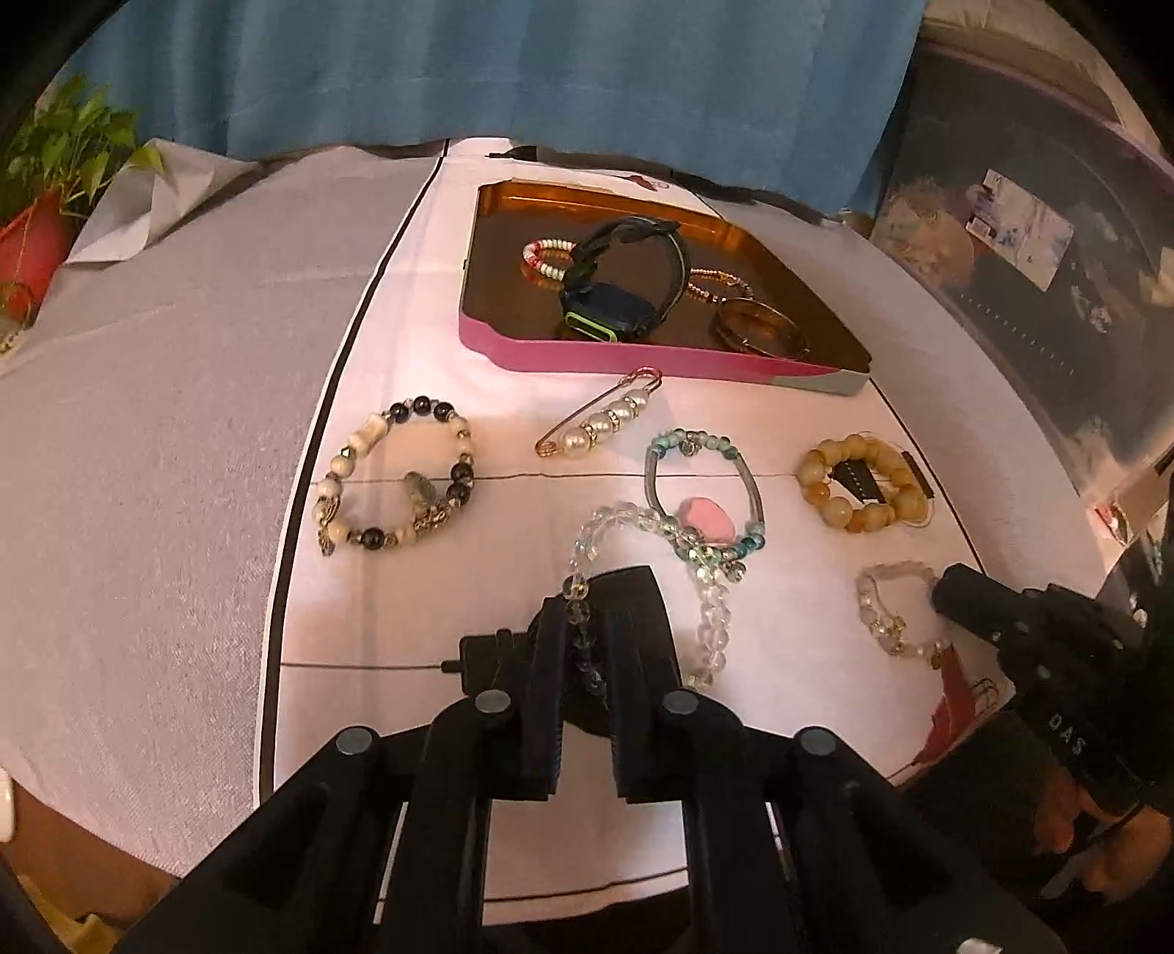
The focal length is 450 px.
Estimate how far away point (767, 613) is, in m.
0.145
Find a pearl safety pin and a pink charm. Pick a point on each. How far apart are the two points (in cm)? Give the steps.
Pearl safety pin: at (605, 422), depth ≈ 18.4 cm
Pink charm: at (698, 511), depth ≈ 16.5 cm
Offset in the image plane ≈ 5.0 cm
Depth offset = 18.4 - 16.5 = 1.9 cm
Distance = sqrt(offset in the image plane^2 + depth offset^2) = sqrt(5.0^2 + 1.9^2) = 5.3 cm
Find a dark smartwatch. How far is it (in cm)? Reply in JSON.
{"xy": [601, 310], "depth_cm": 21.4}
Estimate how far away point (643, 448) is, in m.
0.180
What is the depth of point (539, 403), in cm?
18.6
